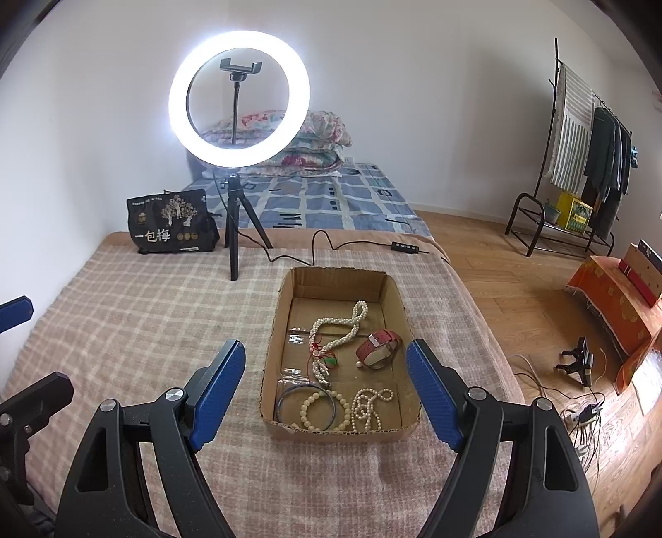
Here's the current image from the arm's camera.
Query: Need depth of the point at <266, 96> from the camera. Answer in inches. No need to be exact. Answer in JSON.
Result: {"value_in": 48}
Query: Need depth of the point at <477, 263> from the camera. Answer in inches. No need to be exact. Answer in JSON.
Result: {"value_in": 48}
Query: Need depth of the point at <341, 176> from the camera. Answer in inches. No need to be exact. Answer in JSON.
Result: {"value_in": 47}
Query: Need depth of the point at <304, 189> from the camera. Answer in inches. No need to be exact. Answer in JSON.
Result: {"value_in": 39}
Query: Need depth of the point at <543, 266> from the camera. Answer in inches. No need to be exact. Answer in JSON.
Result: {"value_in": 49}
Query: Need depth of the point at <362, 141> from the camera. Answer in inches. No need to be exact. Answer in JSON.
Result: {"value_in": 58}
